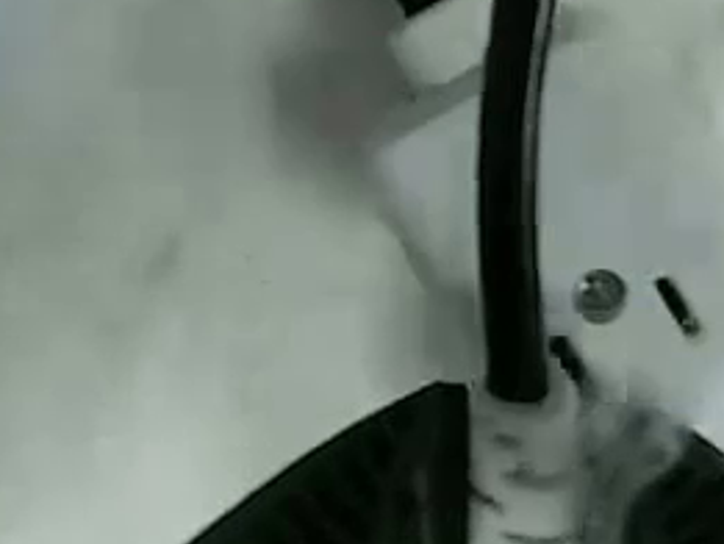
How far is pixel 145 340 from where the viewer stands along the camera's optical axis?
14.7 centimetres

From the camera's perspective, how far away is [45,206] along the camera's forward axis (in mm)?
144

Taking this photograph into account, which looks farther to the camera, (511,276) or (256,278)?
(256,278)

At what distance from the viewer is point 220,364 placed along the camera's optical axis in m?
0.148

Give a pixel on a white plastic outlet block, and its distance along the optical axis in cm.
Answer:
(719, 340), 12.3 cm

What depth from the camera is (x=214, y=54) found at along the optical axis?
0.456 feet

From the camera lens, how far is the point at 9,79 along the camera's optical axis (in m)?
0.140

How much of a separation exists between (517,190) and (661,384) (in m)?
0.026

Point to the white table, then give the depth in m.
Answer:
(67,434), 0.151 m

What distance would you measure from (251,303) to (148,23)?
0.032 metres

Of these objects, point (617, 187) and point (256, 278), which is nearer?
point (617, 187)

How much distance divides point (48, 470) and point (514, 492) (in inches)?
2.28

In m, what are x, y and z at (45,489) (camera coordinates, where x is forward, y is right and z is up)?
(0.153, -0.036, -0.025)

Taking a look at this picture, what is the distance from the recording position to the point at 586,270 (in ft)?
0.402

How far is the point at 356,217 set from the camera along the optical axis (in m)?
0.143

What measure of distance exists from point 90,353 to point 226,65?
3.6cm

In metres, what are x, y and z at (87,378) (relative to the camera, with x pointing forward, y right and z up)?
(0.149, -0.031, -0.012)

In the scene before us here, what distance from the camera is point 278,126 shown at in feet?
0.461

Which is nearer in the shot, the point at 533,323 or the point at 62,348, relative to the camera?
the point at 533,323

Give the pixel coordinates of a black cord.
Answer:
(522,20)
